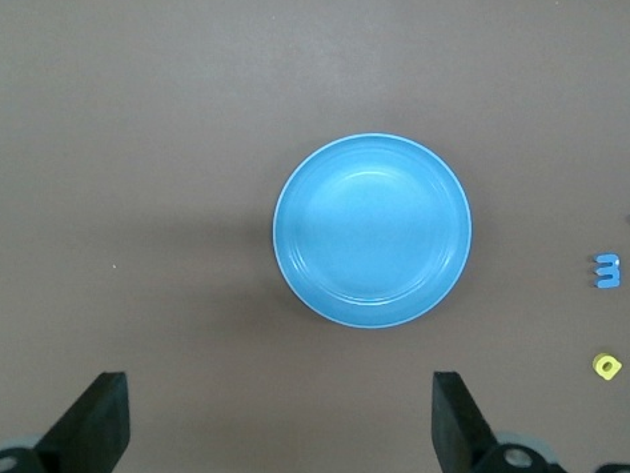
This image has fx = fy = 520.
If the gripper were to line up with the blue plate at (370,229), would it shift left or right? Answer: right
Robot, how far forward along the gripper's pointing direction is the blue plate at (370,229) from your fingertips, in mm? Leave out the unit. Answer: 369
